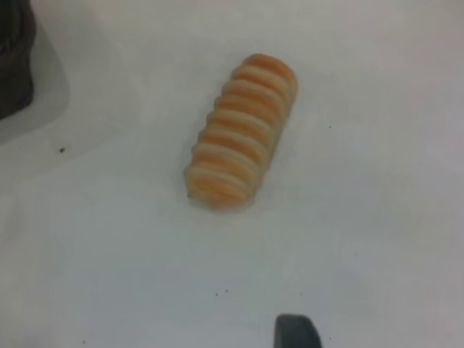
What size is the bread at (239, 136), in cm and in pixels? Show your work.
True size ≈ 13.9 cm
Edge pixels: (209, 205), (274, 58)
Size in pixels = sqrt((274 - 209)^2 + (205 - 58)^2) = 161 px
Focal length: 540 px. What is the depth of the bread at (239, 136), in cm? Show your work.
Depth = focal length * true size / size in pixels = 540 * 13.9 / 161 = 46.6 cm
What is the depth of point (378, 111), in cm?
48.9
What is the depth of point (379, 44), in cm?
51.3
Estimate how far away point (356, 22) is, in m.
0.523
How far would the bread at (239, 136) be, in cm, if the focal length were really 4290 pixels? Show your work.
Depth = focal length * true size / size in pixels = 4290 * 13.9 / 161 = 370.4 cm
